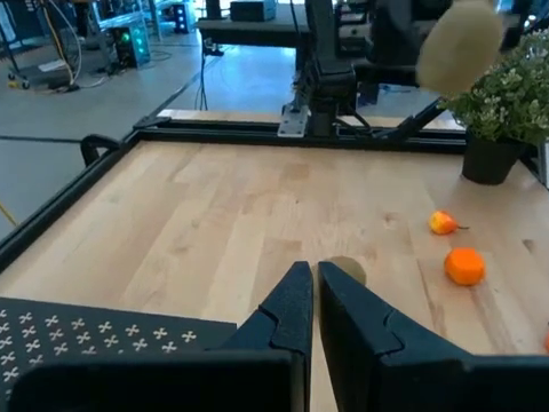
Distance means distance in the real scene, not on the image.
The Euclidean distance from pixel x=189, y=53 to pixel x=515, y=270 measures 554.4 centimeters.
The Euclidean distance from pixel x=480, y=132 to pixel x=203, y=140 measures 48.4 centimeters.
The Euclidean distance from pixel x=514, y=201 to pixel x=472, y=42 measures 36.5 centimeters.
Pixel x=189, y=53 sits 526.9 centimeters from the camera.
